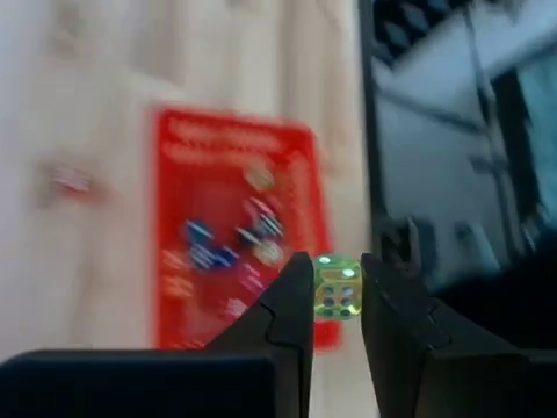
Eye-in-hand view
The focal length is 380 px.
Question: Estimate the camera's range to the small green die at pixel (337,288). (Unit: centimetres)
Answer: Roughly 10.3 cm.

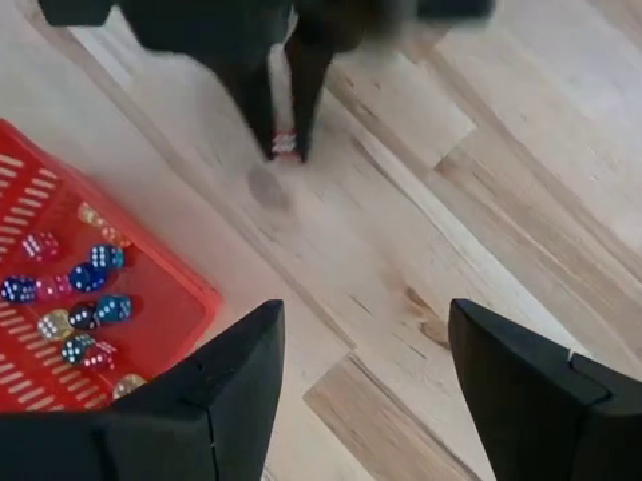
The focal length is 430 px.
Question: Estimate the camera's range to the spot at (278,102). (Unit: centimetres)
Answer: Roughly 25.2 cm.

